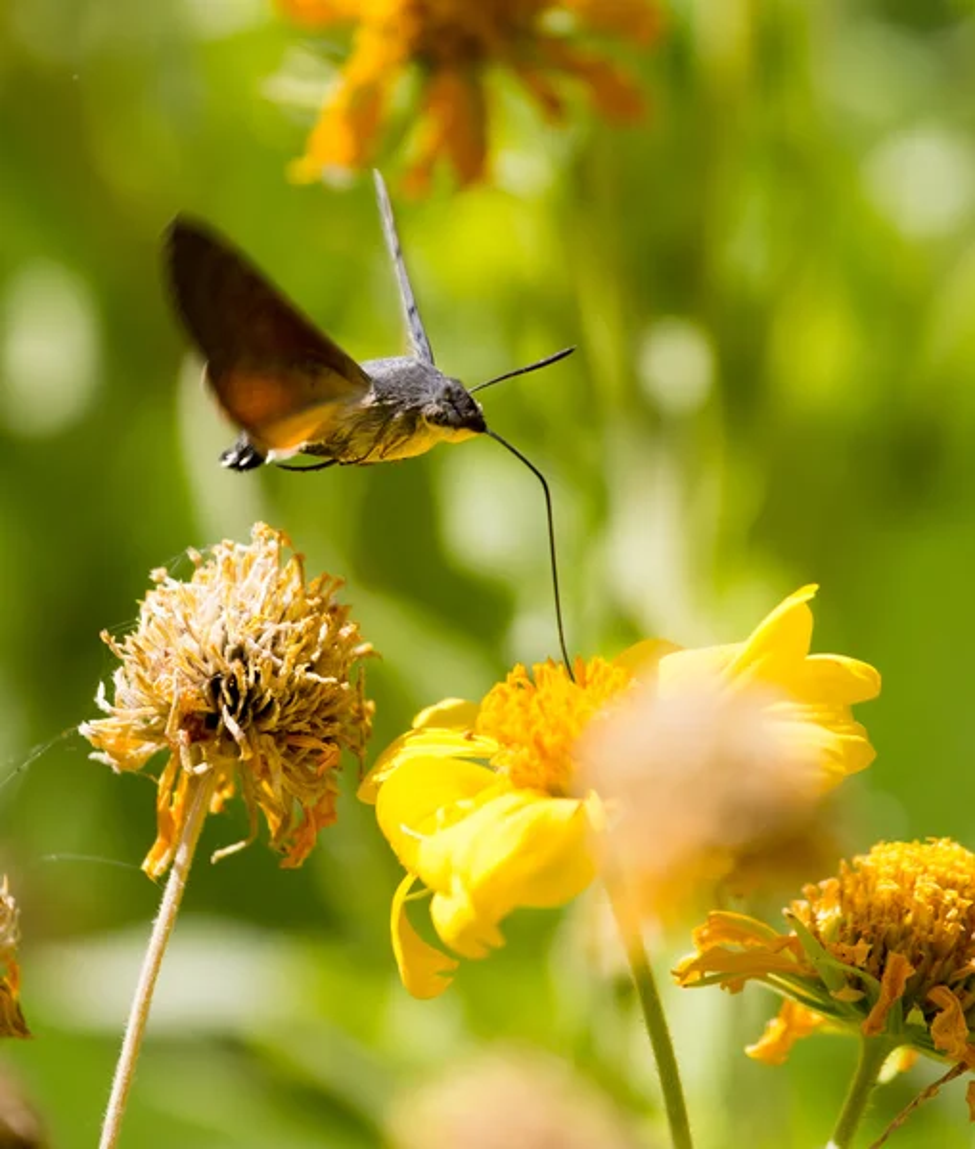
Query: Camera distance of the yellow flower at (529, 786)? Reply in plain English.
Result: 264 mm from the camera.
Query: Please, the length of the hummingbird hawk-moth? Reply in plain English.
Result: It measures roughly 44 mm.
Query: Find the distance between the hummingbird hawk-moth and the camera. Reply in plain English.
Result: The depth is 277 mm.
